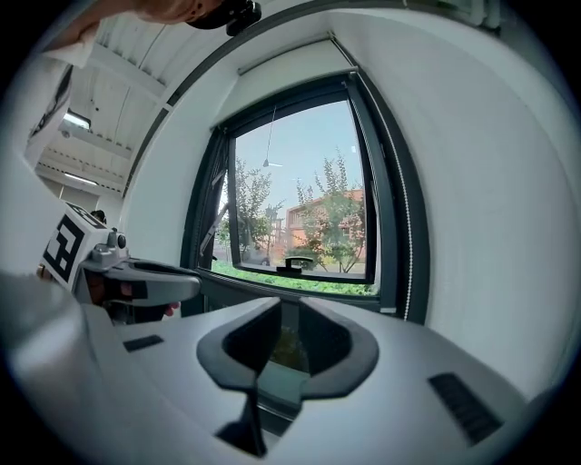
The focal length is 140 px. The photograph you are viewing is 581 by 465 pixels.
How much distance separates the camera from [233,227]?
701mm

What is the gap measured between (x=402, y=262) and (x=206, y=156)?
2.781ft

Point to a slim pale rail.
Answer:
(286, 53)

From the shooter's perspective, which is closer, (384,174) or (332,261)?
(384,174)

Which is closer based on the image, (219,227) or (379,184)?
(379,184)

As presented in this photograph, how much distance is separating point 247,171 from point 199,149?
0.880ft

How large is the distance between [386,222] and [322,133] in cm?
46.4

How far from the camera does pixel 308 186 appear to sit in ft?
1.752

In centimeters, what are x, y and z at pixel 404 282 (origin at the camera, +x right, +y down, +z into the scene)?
(21.6, 10.2, 20.8)

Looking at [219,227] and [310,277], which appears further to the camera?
[219,227]

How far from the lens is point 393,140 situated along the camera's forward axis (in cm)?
23.1

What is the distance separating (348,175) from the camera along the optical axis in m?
0.466

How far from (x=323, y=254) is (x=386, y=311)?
31.7 centimetres

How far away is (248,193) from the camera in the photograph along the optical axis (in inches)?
26.17

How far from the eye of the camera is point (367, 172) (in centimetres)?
41.6

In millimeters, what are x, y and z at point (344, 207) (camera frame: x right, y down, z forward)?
(194, -80, 478)

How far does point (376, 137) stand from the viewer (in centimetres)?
28.1

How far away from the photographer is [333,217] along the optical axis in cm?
49.6
